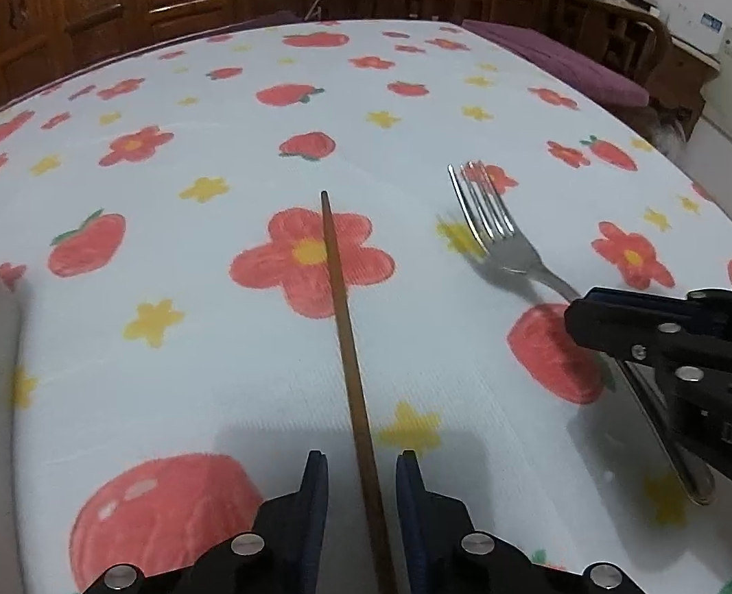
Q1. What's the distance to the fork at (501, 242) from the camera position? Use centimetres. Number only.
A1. 17.5

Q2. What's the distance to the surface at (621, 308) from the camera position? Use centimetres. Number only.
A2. 12.6

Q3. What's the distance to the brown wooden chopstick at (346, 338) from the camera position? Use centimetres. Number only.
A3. 16.0

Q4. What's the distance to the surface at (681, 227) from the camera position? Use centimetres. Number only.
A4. 24.6

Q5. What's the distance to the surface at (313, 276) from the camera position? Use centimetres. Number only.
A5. 18.0

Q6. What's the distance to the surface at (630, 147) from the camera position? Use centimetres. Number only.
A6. 32.4

